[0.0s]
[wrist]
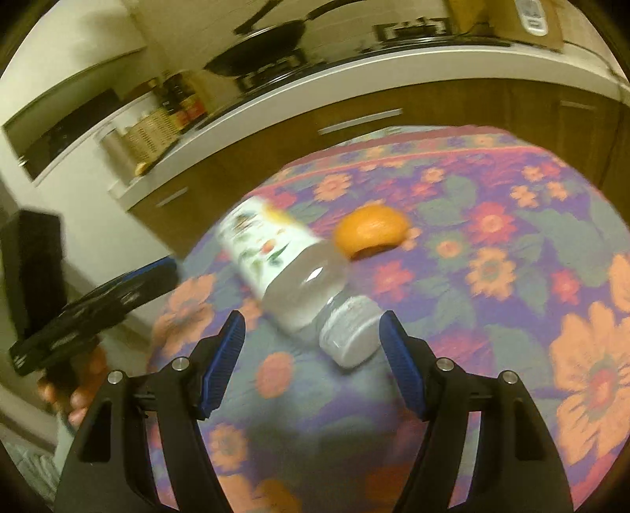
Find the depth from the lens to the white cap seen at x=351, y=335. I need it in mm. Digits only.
127
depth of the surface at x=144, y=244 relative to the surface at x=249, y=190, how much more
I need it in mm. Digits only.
132
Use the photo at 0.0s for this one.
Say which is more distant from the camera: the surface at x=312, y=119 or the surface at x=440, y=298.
surface at x=312, y=119
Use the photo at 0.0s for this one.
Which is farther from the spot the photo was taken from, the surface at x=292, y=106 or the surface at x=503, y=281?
surface at x=292, y=106
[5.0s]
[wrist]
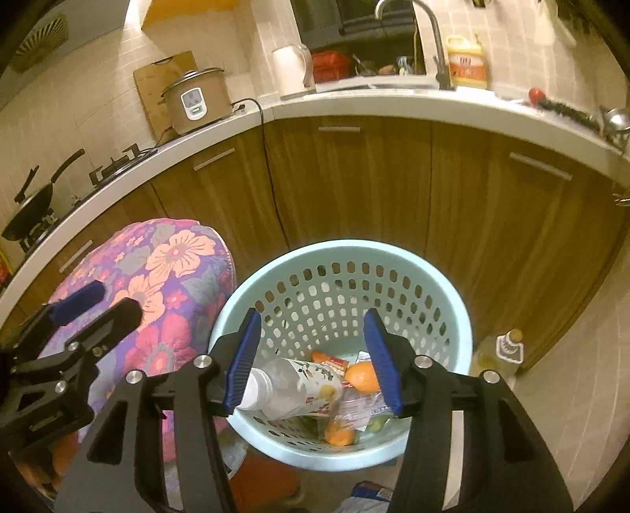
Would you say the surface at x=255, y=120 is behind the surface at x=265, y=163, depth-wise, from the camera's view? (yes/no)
no
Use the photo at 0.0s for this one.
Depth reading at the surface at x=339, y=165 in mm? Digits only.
319
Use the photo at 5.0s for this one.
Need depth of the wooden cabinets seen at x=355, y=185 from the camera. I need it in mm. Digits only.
679
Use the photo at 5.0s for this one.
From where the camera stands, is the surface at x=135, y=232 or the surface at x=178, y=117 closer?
surface at x=135, y=232
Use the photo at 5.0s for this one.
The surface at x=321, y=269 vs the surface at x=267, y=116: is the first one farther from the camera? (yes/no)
no
